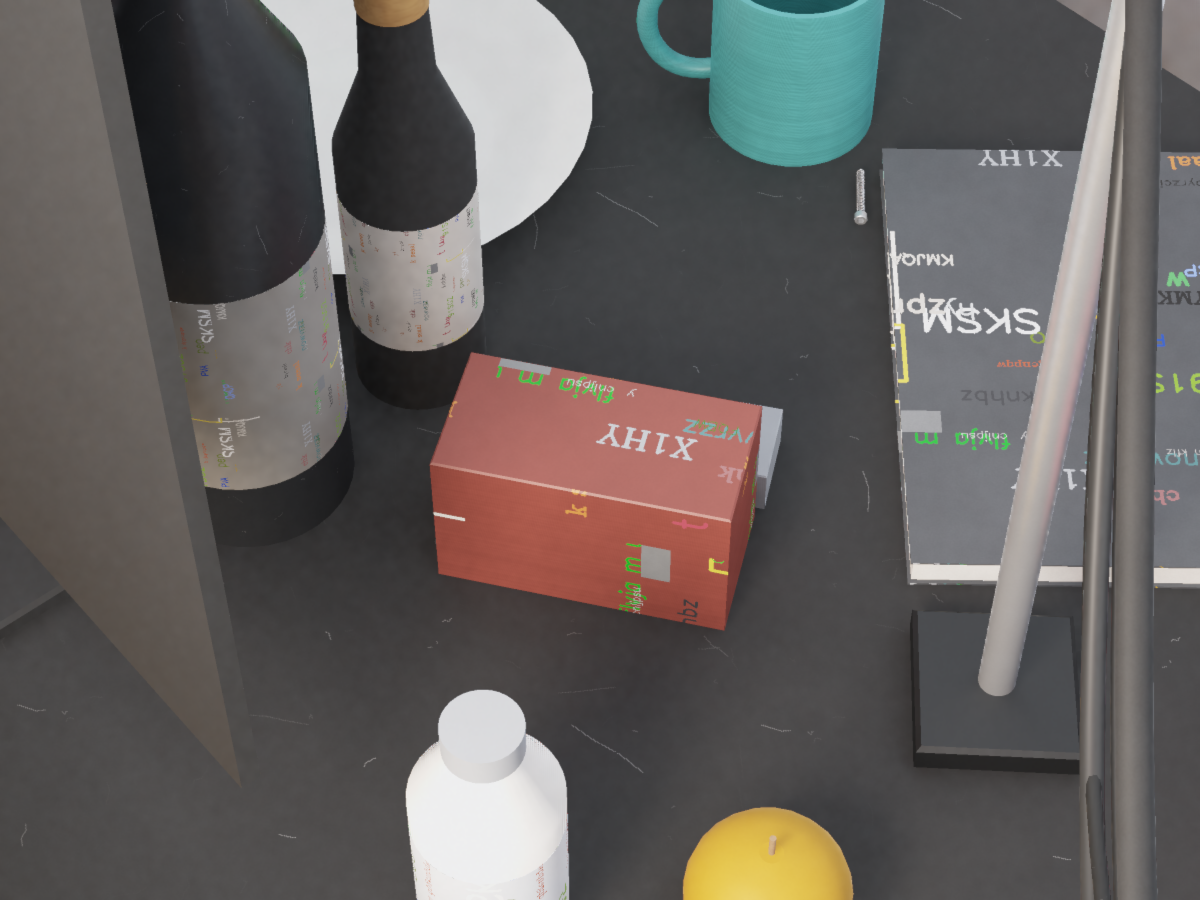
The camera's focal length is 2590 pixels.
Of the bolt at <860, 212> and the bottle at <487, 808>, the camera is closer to the bottle.
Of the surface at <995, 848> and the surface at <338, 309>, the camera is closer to the surface at <995, 848>.
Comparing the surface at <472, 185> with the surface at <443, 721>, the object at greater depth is the surface at <472, 185>.
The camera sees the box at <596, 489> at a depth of 104 cm.
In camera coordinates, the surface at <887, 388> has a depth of 117 cm.
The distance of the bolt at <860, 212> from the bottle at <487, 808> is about 44 cm.
